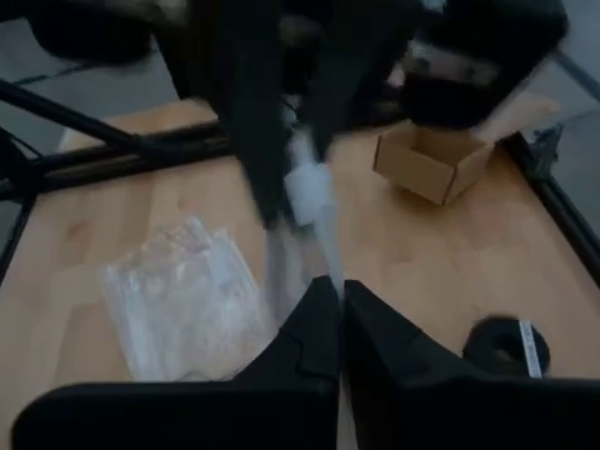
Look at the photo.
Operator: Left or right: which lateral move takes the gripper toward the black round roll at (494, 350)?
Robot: right
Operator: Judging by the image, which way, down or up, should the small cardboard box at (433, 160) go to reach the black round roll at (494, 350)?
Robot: down
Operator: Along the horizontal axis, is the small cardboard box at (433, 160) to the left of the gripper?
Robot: No.
